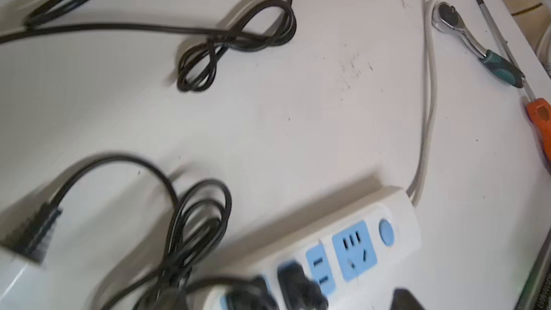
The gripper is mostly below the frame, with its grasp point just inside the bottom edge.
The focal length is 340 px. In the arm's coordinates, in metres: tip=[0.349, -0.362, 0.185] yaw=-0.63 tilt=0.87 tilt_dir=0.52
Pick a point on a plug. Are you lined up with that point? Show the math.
Plug: pixel (301, 291)
Going straight down, the gripper lands at: (191, 262)
Offset right in the image ≈ 0.069 m
Offset up in the image ≈ -0.018 m
Image right, in the arm's axes = (cos(yaw), sin(yaw)) = (cos(-0.63), sin(-0.63)) = (0.808, -0.589)
Image up, in the arm's axes = (-sin(yaw), cos(yaw)) = (0.589, 0.808)
Move = offset right × image right + offset up × image up = 0.069 × (0.808, -0.589) + (-0.018) × (0.589, 0.808) = (0.045, -0.055) m
Target = tip + move = (0.349, -0.362) + (0.045, -0.055) = (0.394, -0.417) m
Distance to move = √(0.045² + (-0.055)²) = 0.071 m
Lined up (within 0.02 m)? 0.071 ≥ 0.02, so no
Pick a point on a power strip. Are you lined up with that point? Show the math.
Power strip: pixel (365, 237)
Going straight down, the gripper lands at: (191, 262)
Offset right in the image ≈ 0.131 m
Offset up in the image ≈ 0.012 m
Image right, in the arm's axes = (cos(yaw), sin(yaw)) = (cos(-0.63), sin(-0.63)) = (0.808, -0.589)
Image up, in the arm's axes = (-sin(yaw), cos(yaw)) = (0.589, 0.808)
Move = offset right × image right + offset up × image up = 0.131 × (0.808, -0.589) + 0.012 × (0.589, 0.808) = (0.113, -0.067) m
Target = tip + move = (0.349, -0.362) + (0.113, -0.067) = (0.462, -0.429) m
Distance to move = √(0.113² + (-0.067)²) = 0.131 m
Lined up (within 0.02 m)? 0.131 ≥ 0.02, so no
